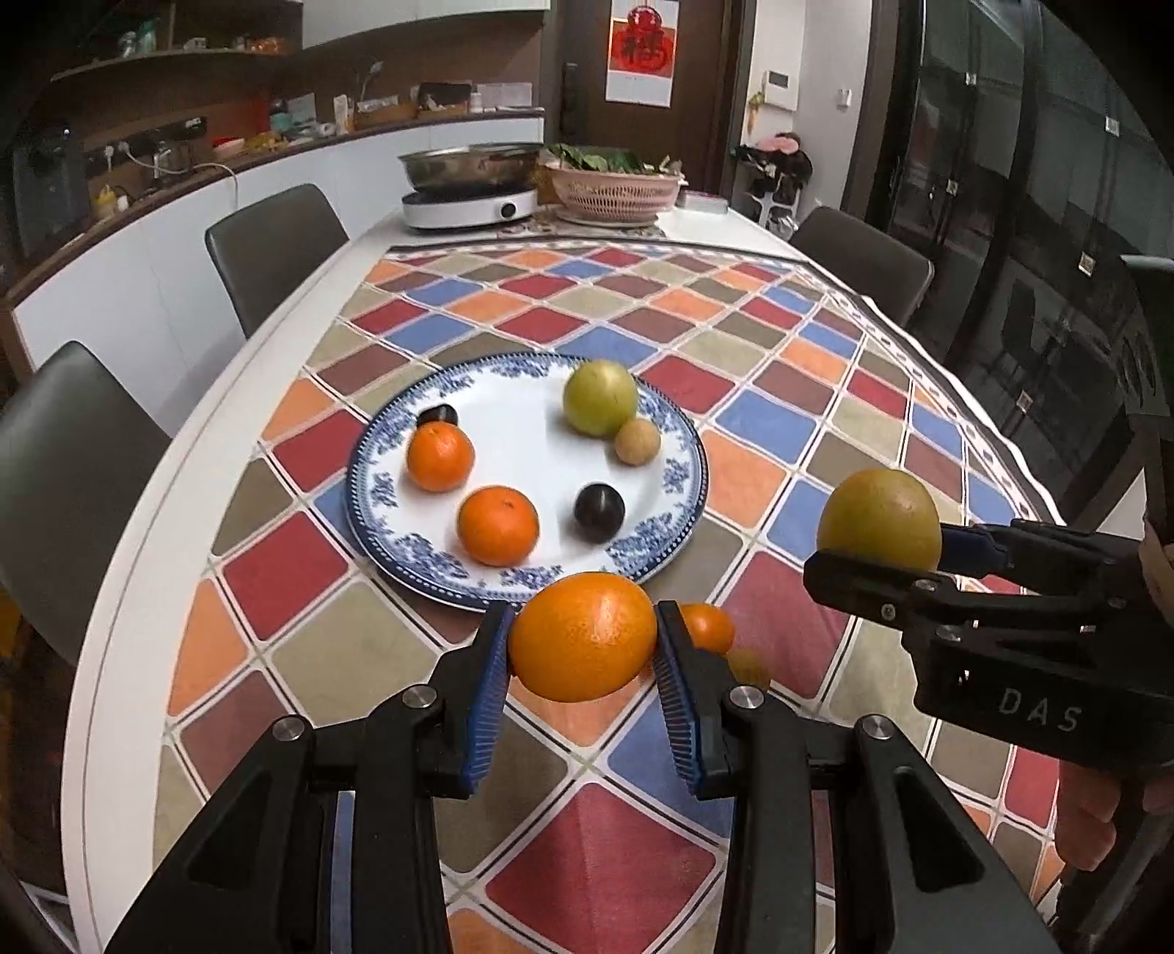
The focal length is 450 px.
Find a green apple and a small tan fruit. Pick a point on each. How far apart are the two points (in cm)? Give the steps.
Green apple: at (599, 398), depth ≈ 27.2 cm
Small tan fruit: at (637, 442), depth ≈ 26.8 cm
Difference in the image plane ≈ 3.6 cm
Depth difference = 27.2 - 26.8 = 0.4 cm
Distance = sqrt(difference in the image plane^2 + depth difference^2) = sqrt(3.6^2 + 0.4^2) = 3.6 cm
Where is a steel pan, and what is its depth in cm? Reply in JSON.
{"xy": [470, 183], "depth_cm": 60.2}
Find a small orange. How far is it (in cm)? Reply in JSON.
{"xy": [707, 626], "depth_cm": 18.2}
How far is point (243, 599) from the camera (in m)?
0.200
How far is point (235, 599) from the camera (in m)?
0.199
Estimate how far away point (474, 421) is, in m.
0.300
